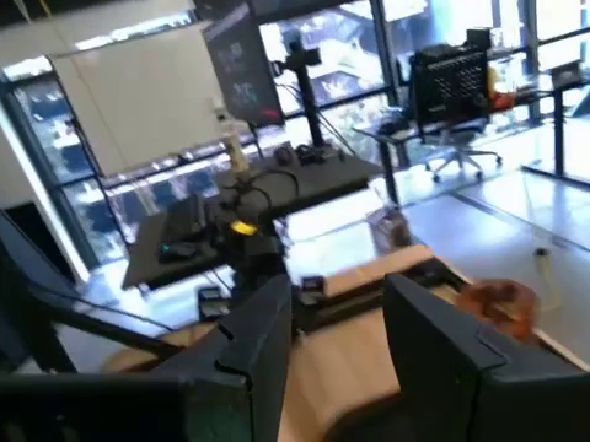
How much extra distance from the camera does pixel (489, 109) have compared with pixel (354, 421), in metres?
1.89 m

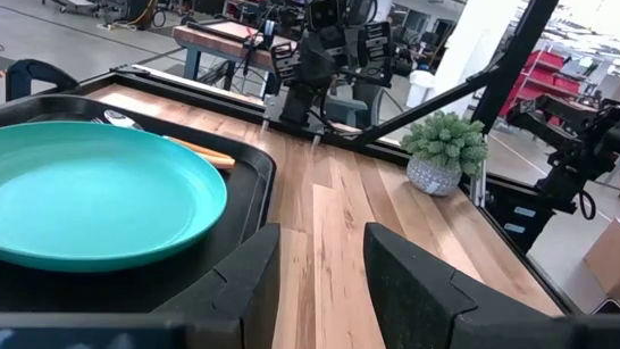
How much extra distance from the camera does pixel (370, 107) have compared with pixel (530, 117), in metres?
1.17 m

